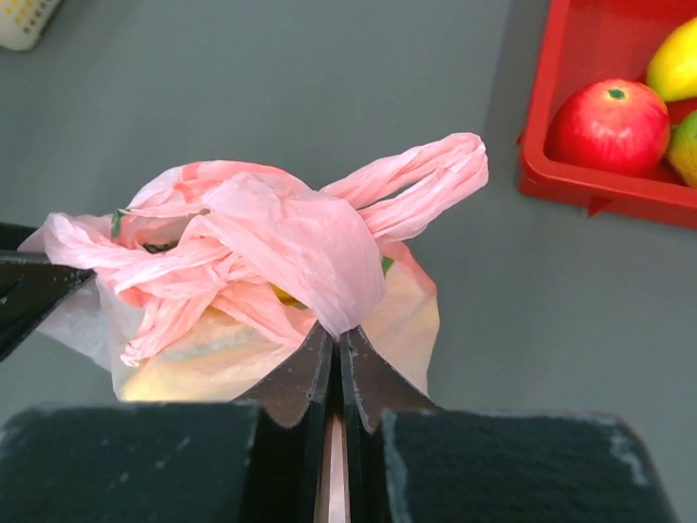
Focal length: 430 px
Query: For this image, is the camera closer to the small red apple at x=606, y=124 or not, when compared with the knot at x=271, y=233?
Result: no
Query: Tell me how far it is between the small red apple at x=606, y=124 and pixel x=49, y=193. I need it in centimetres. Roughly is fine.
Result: about 48 centimetres
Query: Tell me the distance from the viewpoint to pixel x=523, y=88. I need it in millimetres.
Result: about 386 millimetres
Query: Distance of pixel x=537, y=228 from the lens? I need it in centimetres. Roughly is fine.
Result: about 36 centimetres
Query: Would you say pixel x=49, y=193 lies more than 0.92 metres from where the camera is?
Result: no
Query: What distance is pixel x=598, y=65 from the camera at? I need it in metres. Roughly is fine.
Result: about 0.38 metres
